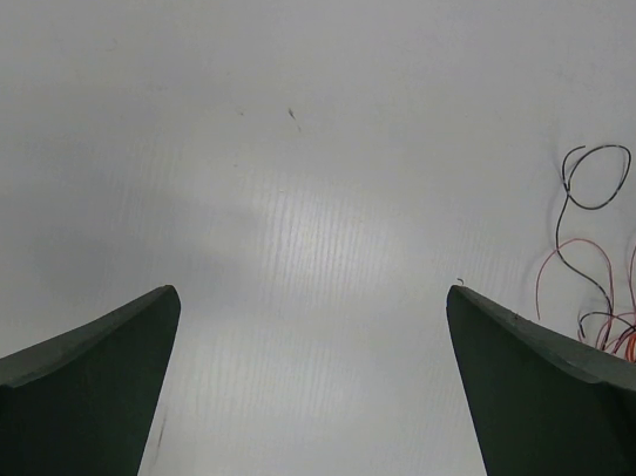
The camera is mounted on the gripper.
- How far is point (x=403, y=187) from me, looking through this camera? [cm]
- That's 33.5 cm.
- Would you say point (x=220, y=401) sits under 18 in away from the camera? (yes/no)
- yes
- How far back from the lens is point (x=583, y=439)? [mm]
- That's 74 mm.
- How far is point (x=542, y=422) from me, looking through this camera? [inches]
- That's 3.4 in.
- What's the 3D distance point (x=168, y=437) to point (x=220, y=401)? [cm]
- Straight line: 4.0 cm.
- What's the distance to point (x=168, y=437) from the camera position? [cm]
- 30.1 cm or so.
